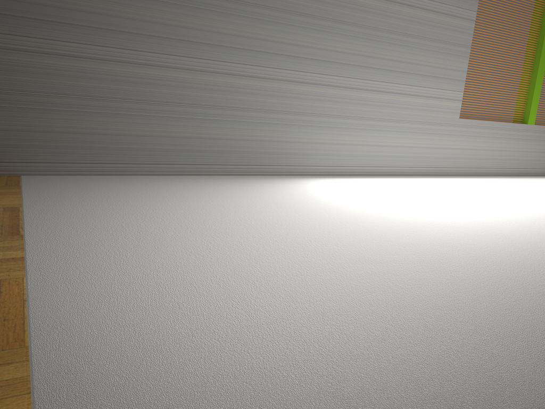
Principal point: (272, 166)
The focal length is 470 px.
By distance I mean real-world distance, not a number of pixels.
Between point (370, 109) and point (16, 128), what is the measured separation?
313 centimetres

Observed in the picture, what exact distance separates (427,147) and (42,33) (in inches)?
153

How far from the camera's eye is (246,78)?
4014 millimetres

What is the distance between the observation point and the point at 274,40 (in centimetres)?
407

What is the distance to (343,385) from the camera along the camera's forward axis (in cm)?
131

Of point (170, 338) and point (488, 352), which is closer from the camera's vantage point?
point (170, 338)

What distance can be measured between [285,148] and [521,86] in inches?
142

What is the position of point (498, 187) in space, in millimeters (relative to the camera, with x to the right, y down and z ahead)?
(2396, 216, 4989)

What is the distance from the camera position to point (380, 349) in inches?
59.5

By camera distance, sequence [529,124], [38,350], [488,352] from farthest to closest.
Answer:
[529,124]
[488,352]
[38,350]

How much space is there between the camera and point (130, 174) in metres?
3.70

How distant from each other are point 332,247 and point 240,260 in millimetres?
562

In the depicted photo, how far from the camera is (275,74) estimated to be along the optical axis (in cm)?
414

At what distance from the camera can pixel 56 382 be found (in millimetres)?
1196

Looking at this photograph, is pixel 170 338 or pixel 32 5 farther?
pixel 32 5

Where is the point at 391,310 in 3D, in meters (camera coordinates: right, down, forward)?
(0.46, 0.55, 1.80)

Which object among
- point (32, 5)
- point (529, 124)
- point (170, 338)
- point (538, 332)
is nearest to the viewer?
point (170, 338)

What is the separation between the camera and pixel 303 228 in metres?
2.77

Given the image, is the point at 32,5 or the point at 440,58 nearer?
the point at 32,5

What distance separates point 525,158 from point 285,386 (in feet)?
19.0

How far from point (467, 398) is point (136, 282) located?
3.93 ft

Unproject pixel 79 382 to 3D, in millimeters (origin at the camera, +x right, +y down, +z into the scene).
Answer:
(-495, 552, 1205)

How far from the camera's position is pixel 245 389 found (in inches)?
49.0
